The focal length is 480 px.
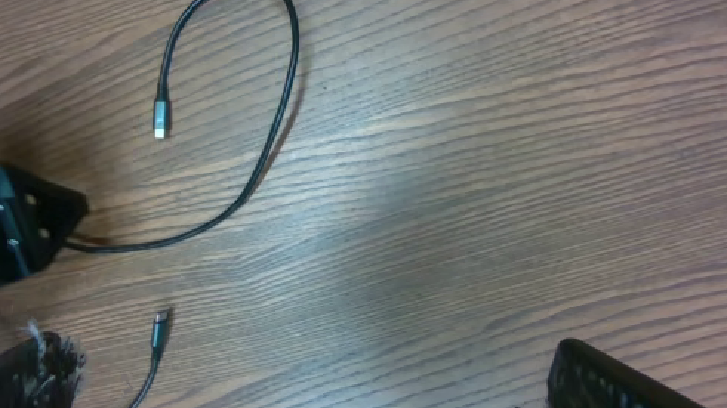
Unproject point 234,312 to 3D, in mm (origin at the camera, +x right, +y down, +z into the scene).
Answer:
(-99, 83, 363)

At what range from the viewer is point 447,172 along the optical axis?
35.9 cm

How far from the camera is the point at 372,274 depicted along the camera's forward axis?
1.188 feet

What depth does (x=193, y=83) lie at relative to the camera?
355 millimetres

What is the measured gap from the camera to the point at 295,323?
0.364m

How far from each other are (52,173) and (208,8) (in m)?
0.180

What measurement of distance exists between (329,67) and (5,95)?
262mm

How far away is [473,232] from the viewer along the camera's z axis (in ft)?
1.183

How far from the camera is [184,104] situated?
1.166ft

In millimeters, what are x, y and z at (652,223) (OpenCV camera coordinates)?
(204, 14, 361)

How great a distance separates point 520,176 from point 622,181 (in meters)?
0.071

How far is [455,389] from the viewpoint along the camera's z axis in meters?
0.366

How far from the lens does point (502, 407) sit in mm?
367

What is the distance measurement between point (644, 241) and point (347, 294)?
0.710ft

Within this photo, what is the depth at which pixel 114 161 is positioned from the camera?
357mm

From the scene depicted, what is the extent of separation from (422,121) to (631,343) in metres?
0.219

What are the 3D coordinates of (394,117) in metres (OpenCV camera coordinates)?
(0.022, -0.064, 0.356)

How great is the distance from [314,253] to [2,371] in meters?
0.291
